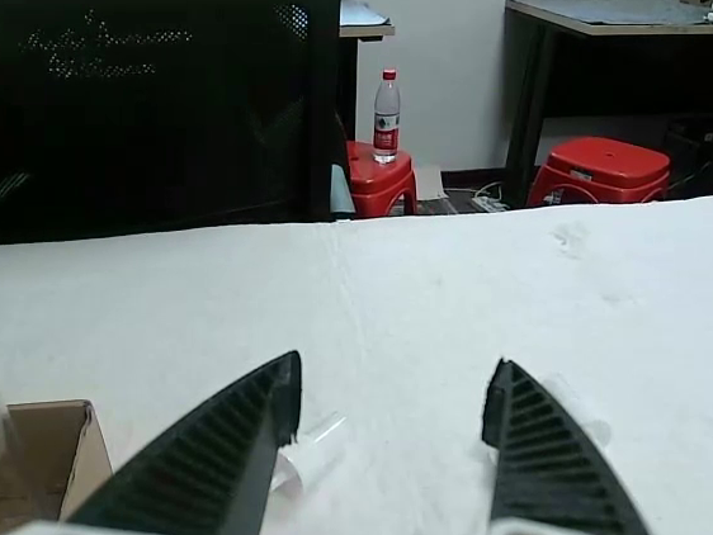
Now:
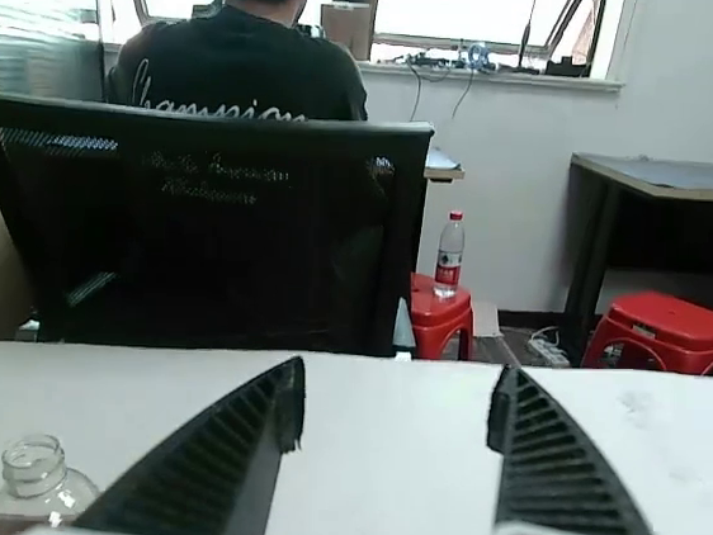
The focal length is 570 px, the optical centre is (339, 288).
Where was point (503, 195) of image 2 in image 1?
[437, 50]
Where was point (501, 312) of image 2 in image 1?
[444, 174]
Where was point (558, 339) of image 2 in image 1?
[501, 194]
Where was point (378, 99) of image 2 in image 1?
out of view
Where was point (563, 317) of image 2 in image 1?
[505, 172]
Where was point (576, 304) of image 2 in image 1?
[517, 158]
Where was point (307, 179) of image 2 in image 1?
[211, 36]
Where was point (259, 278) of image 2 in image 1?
[177, 157]
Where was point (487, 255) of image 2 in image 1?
[426, 117]
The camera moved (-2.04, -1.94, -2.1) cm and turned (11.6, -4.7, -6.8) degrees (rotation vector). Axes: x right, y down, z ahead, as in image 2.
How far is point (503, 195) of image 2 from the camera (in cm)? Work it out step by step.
In image 1: (437, 50)
Lens distortion: small
Without the rotation = (437, 50) rotated by (-11.6, 4.7, 6.8) degrees = (499, 188)
Parallax in y = 188 − 195 = -7 px, too small to triangulate
Estimated depth ≈ 213.4 cm
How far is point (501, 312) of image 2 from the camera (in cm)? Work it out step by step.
In image 1: (444, 174)
Lens distortion: small
Without the rotation = (444, 174) rotated by (-11.6, 4.7, 6.8) degrees = (497, 306)
Parallax in y = 306 − 312 = -6 px, too small to triangulate
Estimated depth ≈ 225.1 cm
